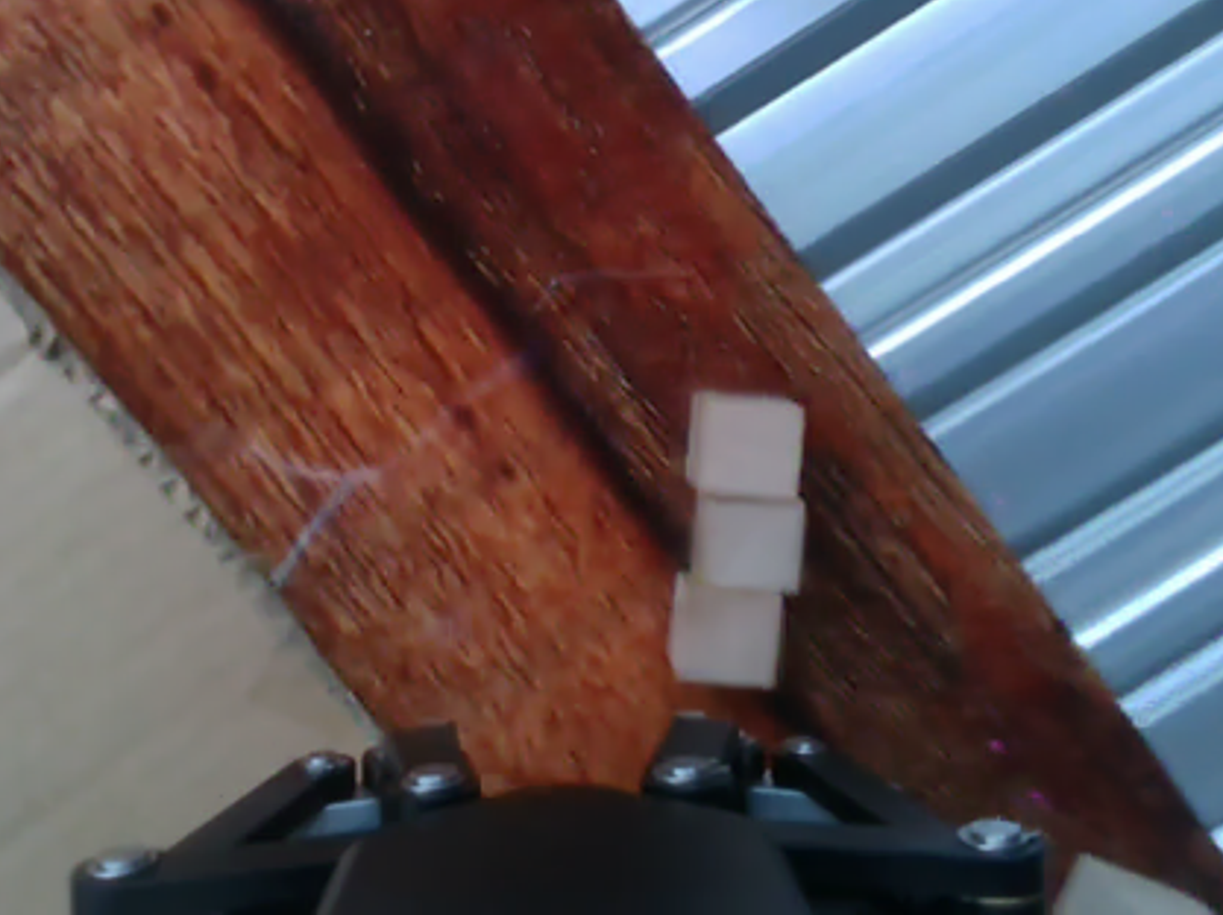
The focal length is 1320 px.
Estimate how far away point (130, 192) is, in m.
0.279
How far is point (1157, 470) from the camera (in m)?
0.295
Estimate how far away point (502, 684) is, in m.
0.290
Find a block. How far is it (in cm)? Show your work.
Pixel: (746, 426)
Opposite edges: (691, 440), (802, 450)
Apparent size = sqrt((802 - 691)^2 + (450 - 440)^2) = 111 px
Physical size: about 2.3 cm
Depth = focal length * physical size / apparent size = 1320 * 2.3 / 111 = 27.4 cm
